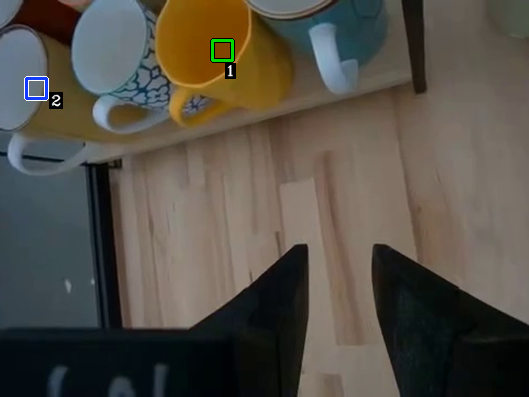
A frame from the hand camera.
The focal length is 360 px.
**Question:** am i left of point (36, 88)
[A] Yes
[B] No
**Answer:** B

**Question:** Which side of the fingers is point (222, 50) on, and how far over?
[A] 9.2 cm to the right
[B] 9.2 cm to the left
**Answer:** B

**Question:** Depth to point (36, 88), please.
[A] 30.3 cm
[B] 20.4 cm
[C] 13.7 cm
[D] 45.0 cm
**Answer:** A

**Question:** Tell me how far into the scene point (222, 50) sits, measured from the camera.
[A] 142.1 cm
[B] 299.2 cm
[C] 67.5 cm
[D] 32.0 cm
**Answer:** D

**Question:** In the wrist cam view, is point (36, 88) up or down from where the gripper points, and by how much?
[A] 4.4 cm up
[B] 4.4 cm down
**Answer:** A

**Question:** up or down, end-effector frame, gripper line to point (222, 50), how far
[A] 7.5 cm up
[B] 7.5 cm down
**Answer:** A

